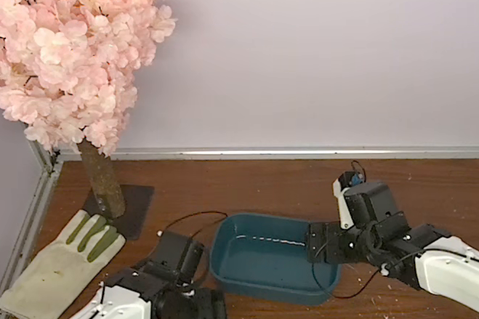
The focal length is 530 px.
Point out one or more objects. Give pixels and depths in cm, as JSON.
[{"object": "pink artificial blossom tree", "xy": [56, 2], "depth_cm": 73.0}]
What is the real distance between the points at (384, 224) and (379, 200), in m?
0.033
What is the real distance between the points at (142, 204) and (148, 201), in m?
0.015
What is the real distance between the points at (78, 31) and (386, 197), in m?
0.446
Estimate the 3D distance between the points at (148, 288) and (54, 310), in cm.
44.1
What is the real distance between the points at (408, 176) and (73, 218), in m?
0.739
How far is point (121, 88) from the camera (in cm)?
77.3
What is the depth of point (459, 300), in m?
0.617
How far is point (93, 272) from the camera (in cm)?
103.2
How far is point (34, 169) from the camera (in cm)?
125.8
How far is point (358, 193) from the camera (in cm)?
72.6
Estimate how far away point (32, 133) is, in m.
0.871
